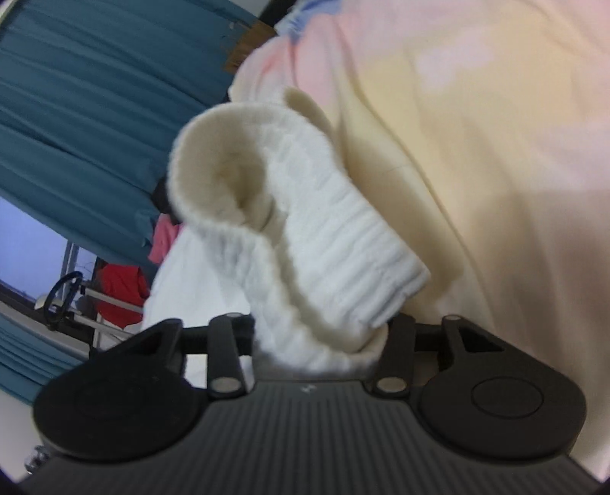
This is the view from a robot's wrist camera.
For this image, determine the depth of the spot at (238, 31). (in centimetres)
120.8 cm
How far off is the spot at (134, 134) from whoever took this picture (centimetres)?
115.3 cm
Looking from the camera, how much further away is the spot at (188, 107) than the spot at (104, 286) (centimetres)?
20.2 cm
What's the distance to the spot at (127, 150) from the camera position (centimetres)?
116.1 cm
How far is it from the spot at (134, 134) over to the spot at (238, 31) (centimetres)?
79.3 cm
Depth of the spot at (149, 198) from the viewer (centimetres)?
127.7 cm
